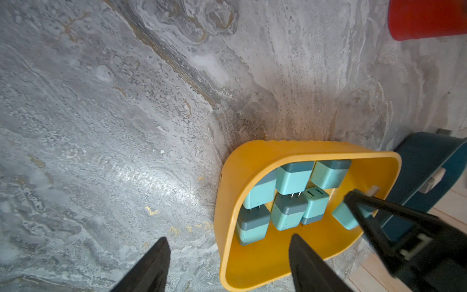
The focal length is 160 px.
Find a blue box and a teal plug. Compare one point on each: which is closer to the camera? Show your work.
Blue box: pixel (261, 194), depth ≈ 18.5 cm
Teal plug: pixel (289, 207), depth ≈ 21.8 cm
Depths: 18.5 < 21.8
Answer: blue box
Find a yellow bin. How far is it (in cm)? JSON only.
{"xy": [255, 264], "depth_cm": 20.1}
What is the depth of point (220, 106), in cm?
16.0
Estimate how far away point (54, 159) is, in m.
0.127
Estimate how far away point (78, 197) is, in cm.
14.4
